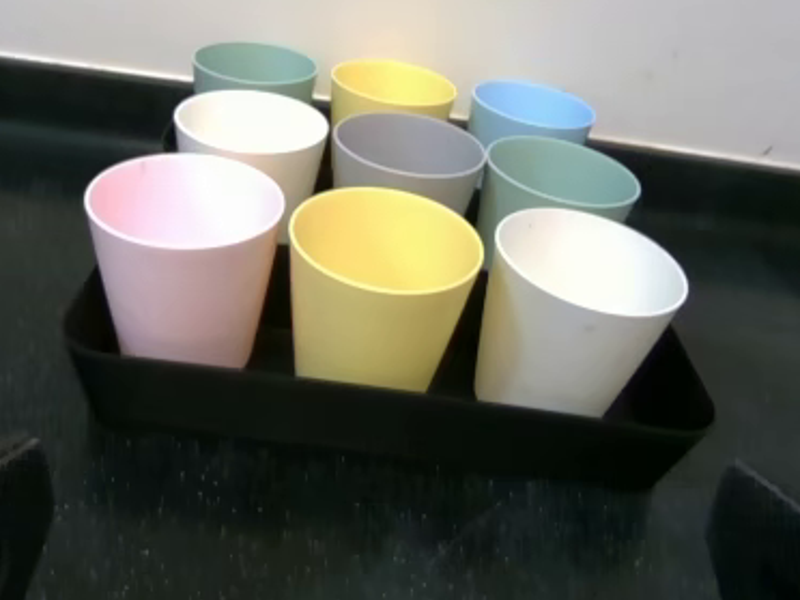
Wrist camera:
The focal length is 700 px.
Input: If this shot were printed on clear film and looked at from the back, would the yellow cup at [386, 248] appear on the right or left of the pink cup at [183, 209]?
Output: left
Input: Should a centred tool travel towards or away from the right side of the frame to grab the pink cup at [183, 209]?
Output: away from
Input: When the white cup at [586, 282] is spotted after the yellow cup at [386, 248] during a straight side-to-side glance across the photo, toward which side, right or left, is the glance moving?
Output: right
